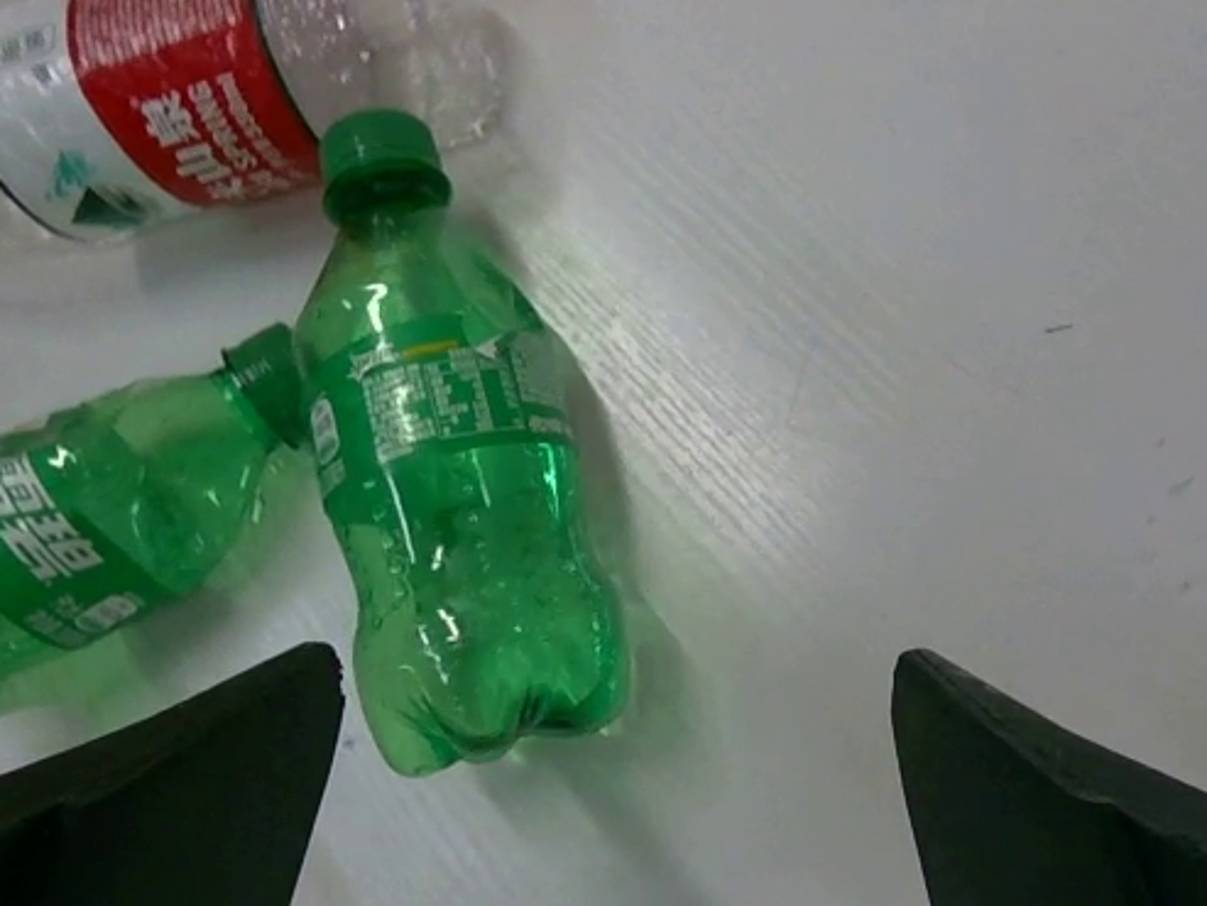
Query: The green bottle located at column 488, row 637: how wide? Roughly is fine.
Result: Around 2 inches.
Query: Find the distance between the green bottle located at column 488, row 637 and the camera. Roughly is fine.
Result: Around 8 inches.
